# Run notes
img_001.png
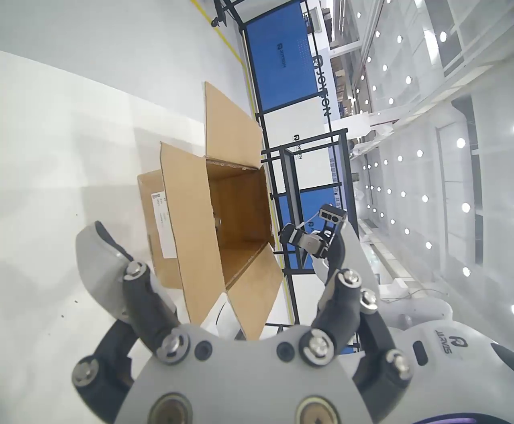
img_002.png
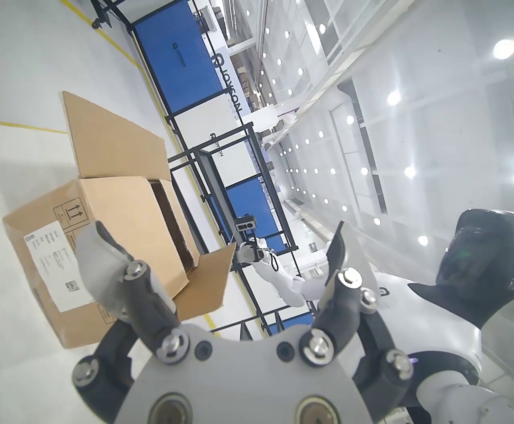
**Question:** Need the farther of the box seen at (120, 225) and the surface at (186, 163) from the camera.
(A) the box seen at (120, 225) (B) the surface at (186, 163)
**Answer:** B

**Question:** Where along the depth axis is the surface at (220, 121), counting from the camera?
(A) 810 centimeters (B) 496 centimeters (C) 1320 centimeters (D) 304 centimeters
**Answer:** D

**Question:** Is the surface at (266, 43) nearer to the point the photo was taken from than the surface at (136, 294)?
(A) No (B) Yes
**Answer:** A

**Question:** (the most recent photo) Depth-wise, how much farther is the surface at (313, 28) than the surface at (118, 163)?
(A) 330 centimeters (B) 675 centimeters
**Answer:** A

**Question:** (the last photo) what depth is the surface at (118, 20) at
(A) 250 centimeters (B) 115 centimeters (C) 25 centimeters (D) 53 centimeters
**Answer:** A

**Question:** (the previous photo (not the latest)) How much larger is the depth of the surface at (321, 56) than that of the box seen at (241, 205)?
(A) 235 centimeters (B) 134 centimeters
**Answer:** A

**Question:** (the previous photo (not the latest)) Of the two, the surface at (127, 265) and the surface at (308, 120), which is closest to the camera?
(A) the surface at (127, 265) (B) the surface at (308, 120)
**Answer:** A

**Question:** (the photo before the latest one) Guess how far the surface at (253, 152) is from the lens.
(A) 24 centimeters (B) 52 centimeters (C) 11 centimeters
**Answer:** B

